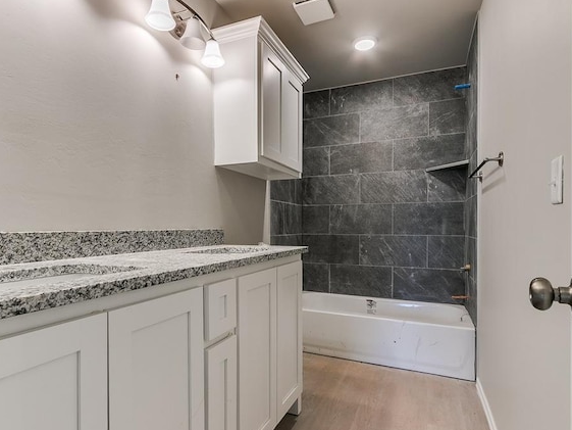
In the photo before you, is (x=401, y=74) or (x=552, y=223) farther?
(x=401, y=74)

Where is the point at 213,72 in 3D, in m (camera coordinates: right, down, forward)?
(-0.43, -0.84, 1.99)

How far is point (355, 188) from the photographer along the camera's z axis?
333cm

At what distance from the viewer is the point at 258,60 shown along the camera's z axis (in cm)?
186

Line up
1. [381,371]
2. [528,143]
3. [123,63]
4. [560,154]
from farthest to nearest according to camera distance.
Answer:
[381,371] → [123,63] → [528,143] → [560,154]

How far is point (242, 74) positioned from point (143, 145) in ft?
2.39

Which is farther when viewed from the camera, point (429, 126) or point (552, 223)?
point (429, 126)

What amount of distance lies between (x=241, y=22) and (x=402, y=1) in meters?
1.02

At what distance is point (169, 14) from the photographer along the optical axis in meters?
1.47

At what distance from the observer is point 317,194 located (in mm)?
3477

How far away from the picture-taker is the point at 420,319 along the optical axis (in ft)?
9.69

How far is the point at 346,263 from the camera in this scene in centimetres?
335

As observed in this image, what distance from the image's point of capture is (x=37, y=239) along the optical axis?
1.08 metres

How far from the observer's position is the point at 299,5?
6.85 feet

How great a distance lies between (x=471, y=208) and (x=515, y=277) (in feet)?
4.18

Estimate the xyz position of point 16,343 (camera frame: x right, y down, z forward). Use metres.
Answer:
(-0.45, 0.21, 0.54)

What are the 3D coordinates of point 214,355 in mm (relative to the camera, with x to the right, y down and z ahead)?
(-229, 451, 1054)

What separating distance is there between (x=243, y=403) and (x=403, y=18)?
97.0 inches

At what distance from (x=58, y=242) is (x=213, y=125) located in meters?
1.10

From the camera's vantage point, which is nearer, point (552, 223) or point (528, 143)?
point (552, 223)

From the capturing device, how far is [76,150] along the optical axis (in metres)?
1.24

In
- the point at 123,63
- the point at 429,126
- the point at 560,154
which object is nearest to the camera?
the point at 560,154

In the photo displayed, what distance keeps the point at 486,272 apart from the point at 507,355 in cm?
58
